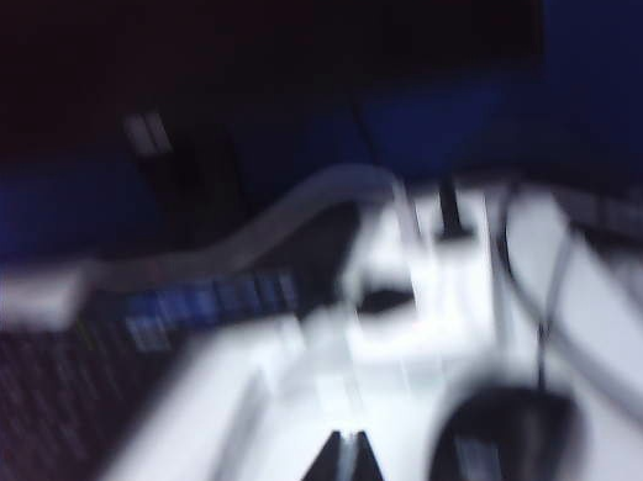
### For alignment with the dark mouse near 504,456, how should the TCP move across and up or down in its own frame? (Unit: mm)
Right 52 mm / down 134 mm.

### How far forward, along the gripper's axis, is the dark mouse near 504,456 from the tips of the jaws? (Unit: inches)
3.7 in.

